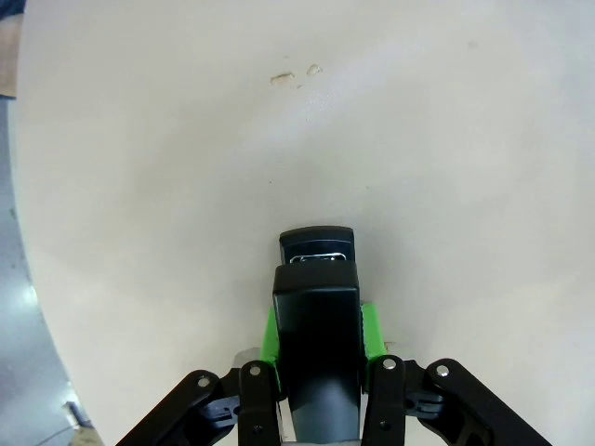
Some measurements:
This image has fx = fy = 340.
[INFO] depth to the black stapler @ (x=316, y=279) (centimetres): 11
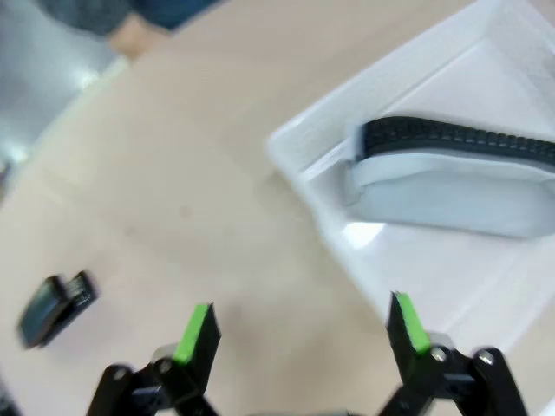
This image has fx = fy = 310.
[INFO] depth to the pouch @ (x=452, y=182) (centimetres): 21
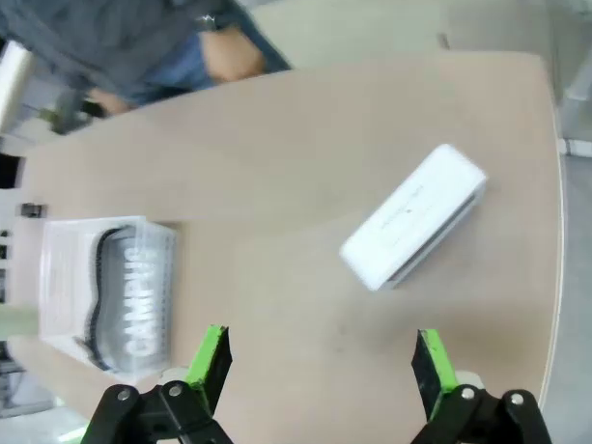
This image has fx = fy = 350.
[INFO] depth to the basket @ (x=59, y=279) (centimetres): 53
